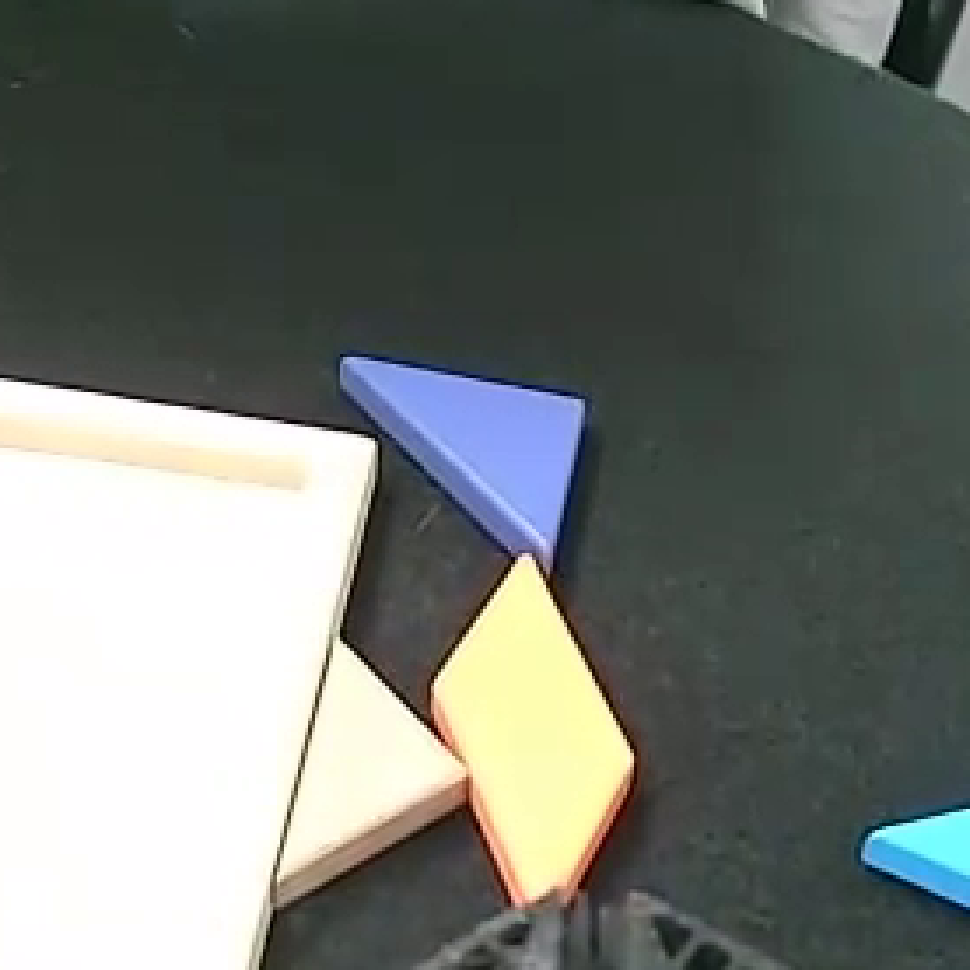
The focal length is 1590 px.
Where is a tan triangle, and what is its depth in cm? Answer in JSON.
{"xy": [376, 779], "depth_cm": 24.1}
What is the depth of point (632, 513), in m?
0.307
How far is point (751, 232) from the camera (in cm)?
38.6
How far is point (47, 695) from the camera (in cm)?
24.6
